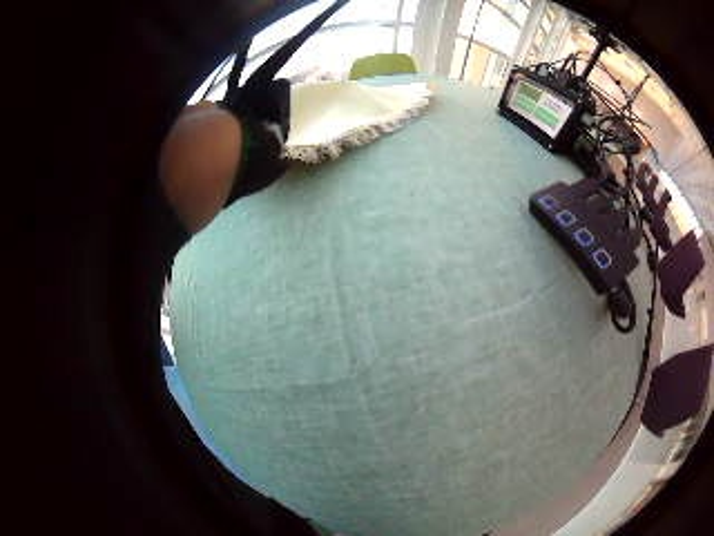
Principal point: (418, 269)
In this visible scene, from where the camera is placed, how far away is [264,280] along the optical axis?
0.107 m

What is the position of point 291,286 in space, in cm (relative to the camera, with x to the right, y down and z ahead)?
(-8.7, 1.1, 10.6)

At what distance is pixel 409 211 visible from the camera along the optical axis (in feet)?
0.430

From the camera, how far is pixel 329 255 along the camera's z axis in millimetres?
114

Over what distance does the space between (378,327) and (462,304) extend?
0.053 metres

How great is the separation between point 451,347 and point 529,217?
0.113m

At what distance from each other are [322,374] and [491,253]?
0.136 m

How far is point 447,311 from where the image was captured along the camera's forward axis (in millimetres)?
108

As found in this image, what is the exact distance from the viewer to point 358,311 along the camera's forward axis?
0.105 m

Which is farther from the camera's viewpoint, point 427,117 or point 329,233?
point 427,117

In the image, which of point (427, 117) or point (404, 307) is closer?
point (404, 307)

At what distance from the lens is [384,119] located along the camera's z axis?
6.26 inches

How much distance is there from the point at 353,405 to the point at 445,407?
0.056m

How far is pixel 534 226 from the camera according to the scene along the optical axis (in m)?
0.121

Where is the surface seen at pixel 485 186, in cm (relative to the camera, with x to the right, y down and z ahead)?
(5.6, -7.0, 13.7)

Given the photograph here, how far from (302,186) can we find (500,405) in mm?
235

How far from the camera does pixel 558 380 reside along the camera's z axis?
8.8 centimetres

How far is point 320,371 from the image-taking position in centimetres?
9.0

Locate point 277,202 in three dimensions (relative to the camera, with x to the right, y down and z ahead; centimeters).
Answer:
(-13.3, -6.5, 13.1)

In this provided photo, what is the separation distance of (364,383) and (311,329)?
0.152ft
